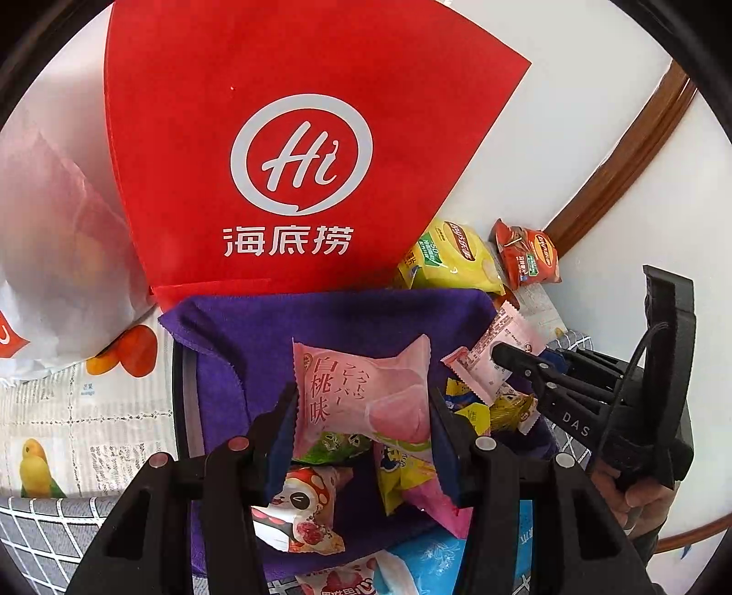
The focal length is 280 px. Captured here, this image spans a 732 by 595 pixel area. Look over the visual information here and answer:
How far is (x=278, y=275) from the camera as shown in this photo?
0.712 feet

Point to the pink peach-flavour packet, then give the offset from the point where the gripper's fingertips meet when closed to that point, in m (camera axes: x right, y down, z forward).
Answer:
(360, 392), offset (0.000, -0.005, -0.022)

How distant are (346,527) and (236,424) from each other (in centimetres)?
11.1

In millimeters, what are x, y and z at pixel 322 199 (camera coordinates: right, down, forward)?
(-24, -77, 170)

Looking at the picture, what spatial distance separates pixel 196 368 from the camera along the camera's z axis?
0.634 ft

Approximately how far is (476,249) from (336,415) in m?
0.34

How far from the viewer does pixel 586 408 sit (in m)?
0.11

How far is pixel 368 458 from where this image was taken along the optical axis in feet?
0.68

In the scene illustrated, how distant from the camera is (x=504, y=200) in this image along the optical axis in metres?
0.39

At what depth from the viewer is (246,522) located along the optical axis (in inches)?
1.86

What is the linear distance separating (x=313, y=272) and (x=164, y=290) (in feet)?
0.41

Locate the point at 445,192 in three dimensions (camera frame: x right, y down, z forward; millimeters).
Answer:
(64, -94, 189)

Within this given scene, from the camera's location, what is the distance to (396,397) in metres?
0.11

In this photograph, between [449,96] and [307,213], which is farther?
[307,213]

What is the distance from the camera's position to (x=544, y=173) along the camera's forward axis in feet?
1.14

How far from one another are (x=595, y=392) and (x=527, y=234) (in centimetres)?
41.1

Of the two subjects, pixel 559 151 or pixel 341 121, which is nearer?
pixel 341 121

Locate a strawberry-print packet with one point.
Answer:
(338, 576)

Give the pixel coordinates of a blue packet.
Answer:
(434,558)
